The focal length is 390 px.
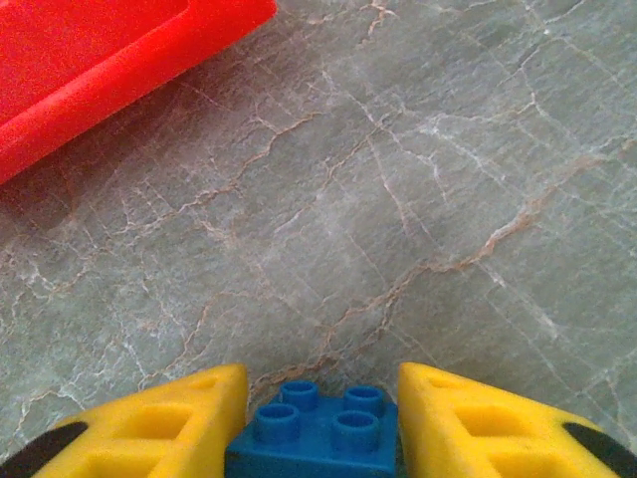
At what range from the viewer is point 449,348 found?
0.310 ft

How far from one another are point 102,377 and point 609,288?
0.450 feet

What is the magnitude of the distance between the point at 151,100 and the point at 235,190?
0.040 meters

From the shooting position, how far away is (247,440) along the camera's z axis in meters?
0.077

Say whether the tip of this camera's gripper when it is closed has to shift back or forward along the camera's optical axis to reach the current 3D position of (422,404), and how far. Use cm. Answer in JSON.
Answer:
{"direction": "back", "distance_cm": 2.0}

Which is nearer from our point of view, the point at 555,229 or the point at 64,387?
the point at 555,229

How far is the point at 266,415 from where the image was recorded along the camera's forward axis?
82mm

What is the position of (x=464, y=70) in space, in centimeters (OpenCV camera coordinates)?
(3.6, -4.2, 9.7)

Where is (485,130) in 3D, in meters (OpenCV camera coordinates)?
(0.040, -0.026, 0.095)

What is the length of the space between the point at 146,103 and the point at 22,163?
3.9 cm

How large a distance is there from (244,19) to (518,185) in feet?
0.238

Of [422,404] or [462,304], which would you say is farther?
[462,304]

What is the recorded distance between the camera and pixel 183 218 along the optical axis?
112 mm

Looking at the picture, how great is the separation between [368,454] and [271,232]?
5.8cm

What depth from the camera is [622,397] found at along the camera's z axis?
0.282ft

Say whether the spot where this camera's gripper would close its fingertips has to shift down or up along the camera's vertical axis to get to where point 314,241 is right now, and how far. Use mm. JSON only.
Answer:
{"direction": "up", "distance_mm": 34}

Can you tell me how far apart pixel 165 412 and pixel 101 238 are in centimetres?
6.9

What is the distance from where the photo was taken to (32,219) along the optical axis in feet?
0.406

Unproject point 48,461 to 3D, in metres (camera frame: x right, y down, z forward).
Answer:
(-0.039, 0.032, 0.054)

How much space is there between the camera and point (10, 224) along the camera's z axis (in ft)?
0.412

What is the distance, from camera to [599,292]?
0.088 metres

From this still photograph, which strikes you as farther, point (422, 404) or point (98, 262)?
point (98, 262)

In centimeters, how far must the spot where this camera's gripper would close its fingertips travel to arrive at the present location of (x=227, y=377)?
2.4

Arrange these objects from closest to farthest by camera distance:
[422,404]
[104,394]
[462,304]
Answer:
[422,404], [462,304], [104,394]

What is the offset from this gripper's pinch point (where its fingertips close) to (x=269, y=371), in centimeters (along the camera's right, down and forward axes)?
(-1.5, 0.1, 1.1)

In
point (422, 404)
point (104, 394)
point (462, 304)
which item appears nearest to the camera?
point (422, 404)

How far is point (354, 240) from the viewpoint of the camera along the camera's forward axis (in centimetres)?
10.1
